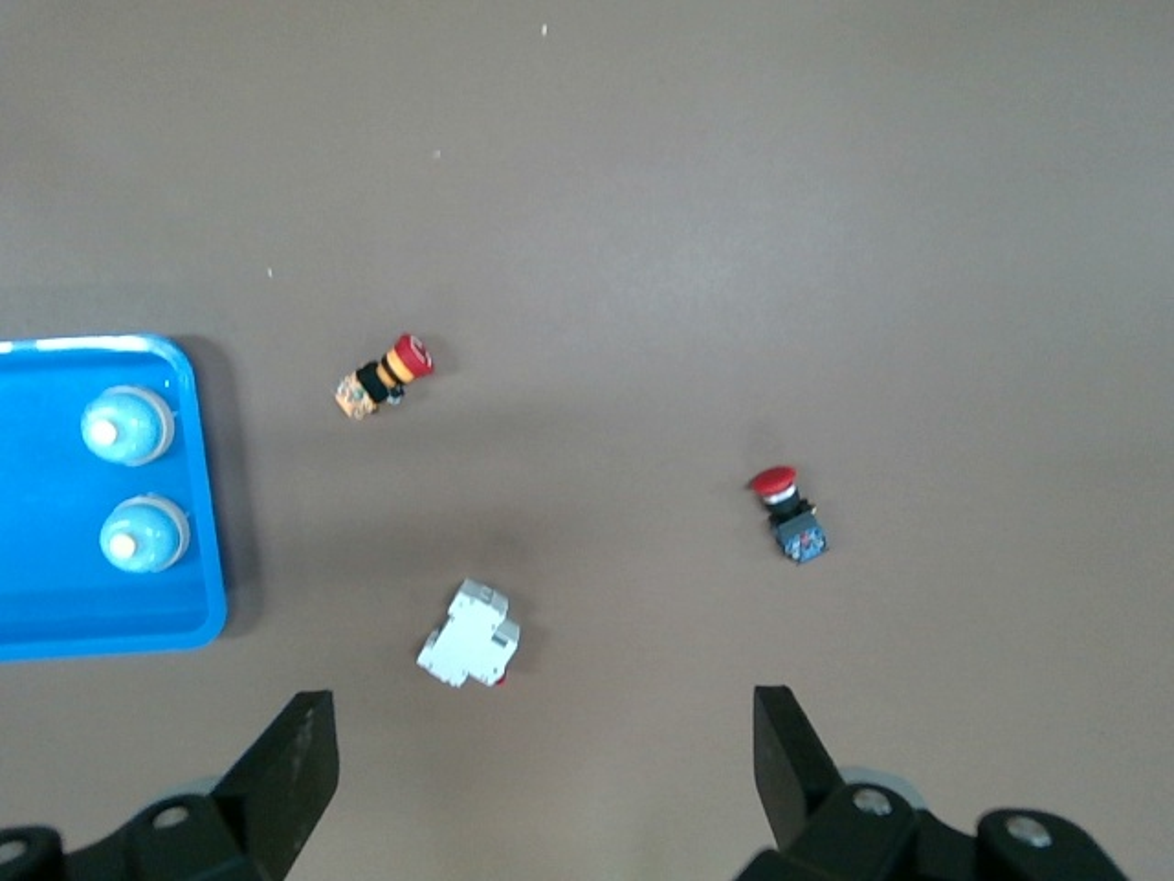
(1) If one arm comes in from the left edge of the photo and another from the right, which arm is farther from the light-blue bell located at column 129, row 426, left or right?
Solution: right
(2) When the light-blue bell is pulled away from the white blocky breaker, which side of the light-blue bell goes last, left or right?
Solution: right
(3) With y growing downward, would a filter keeping objects whose y is smaller than the y of the white blocky breaker keep the light-blue bell?
Solution: yes
